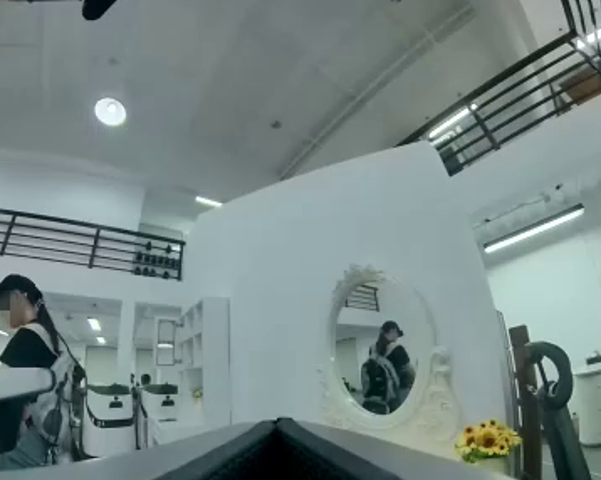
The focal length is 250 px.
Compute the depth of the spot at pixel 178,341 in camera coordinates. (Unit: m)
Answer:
2.61 m
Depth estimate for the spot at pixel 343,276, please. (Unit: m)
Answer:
1.18 m
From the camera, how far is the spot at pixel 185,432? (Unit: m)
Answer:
1.52 m
